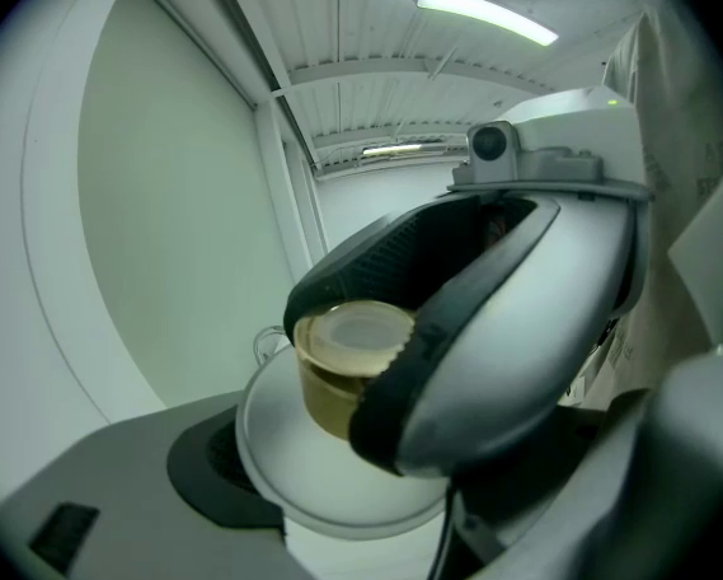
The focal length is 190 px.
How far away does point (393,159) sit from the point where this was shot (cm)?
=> approximately 411 centimeters
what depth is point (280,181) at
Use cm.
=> approximately 148 centimeters
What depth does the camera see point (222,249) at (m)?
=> approximately 0.70 meters
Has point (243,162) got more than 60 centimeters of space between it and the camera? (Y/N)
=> Y
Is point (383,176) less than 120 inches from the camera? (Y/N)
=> N
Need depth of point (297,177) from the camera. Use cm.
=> approximately 242 centimeters
